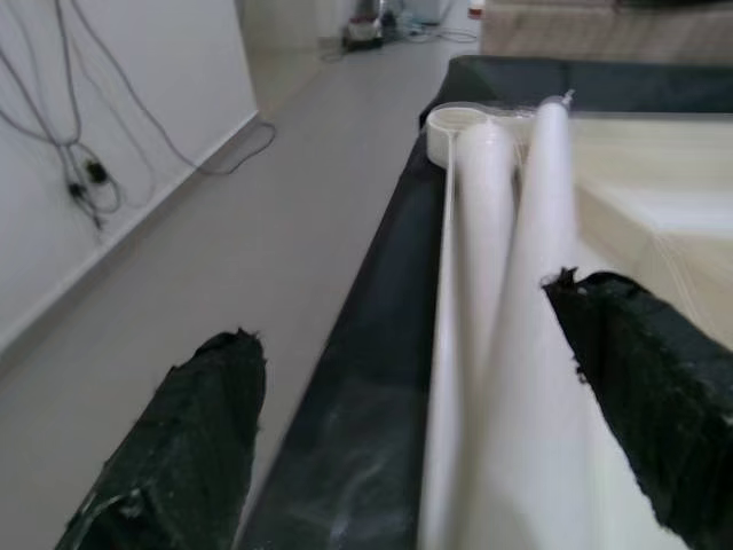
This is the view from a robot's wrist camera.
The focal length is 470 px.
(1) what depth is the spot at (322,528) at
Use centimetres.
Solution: That's 16.3 cm.
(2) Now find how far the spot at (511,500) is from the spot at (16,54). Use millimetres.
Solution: 1340 mm or so.
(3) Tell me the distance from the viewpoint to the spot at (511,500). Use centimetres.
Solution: About 13.3 cm from the camera.
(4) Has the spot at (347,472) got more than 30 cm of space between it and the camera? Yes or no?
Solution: no
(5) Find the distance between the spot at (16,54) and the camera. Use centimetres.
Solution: The camera is 103.1 cm from the spot at (16,54).
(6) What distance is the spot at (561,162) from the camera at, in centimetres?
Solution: 29.1 cm from the camera.
